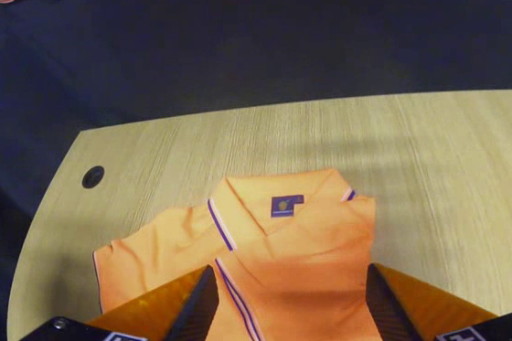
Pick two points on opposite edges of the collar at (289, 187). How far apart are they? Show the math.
True size ≈ 17.4 cm
Opposite edges: (213, 221), (332, 168)
Size in pixels = √((332 − 213)² + (221 − 168)²) = 130 px
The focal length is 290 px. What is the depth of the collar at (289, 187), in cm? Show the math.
Depth = focal length × true size ÷ size in pixels = 290 × 17.4 ÷ 130 = 38.8 cm
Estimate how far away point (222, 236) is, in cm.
34.1
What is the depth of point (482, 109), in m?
0.417
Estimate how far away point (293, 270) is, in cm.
29.6
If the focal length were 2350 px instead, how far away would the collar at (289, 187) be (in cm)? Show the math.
Depth = focal length × true size ÷ size in pixels = 2350 × 17.4 ÷ 130 = 314.5 cm
